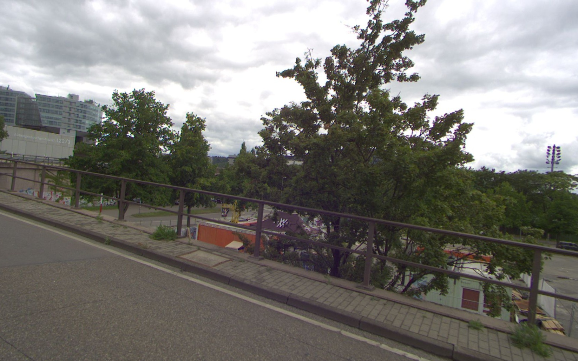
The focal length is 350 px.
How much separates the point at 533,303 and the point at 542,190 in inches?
2713

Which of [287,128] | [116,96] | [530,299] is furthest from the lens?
[116,96]

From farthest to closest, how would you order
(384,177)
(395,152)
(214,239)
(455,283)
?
(214,239)
(455,283)
(395,152)
(384,177)

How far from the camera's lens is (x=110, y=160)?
1121 inches

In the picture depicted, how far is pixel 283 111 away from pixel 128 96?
95.3 ft

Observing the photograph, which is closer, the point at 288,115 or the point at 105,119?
the point at 288,115

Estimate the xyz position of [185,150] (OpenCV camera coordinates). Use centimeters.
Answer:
(-1060, -292, 3509)

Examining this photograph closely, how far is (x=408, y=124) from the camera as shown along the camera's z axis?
726 centimetres

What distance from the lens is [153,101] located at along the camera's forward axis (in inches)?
1310

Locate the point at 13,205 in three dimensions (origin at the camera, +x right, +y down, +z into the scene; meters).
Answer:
(-7.63, 0.65, 9.31)

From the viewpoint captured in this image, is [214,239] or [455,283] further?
[214,239]

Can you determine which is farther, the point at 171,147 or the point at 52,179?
the point at 52,179

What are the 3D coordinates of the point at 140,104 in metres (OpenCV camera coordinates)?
(-12.98, -6.37, 29.92)

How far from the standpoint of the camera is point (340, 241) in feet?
23.3

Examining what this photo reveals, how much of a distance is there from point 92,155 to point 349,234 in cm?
2668

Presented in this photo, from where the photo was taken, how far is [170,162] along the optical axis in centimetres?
3662

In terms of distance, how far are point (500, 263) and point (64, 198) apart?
2126 inches

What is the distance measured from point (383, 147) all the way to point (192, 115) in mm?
34461

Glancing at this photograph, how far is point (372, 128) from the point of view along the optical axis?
231 inches

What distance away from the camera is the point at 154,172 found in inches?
1167

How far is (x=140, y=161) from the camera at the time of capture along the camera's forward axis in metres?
31.5

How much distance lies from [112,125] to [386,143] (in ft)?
95.0

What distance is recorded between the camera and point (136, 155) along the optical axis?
2867 cm
